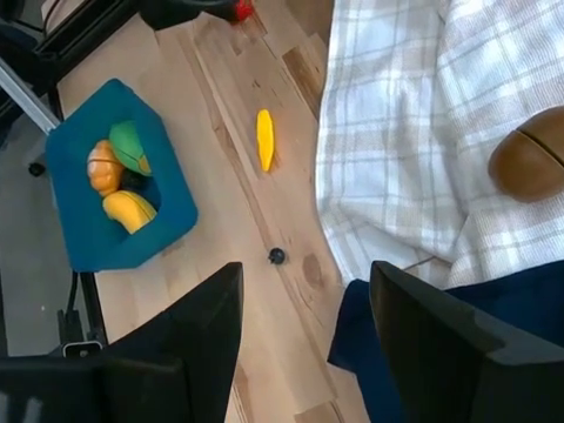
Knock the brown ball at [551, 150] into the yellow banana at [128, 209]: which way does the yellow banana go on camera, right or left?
Left

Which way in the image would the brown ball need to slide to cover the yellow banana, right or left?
Left

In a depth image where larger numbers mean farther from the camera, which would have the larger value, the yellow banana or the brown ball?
The yellow banana

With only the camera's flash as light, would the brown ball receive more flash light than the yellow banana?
Yes

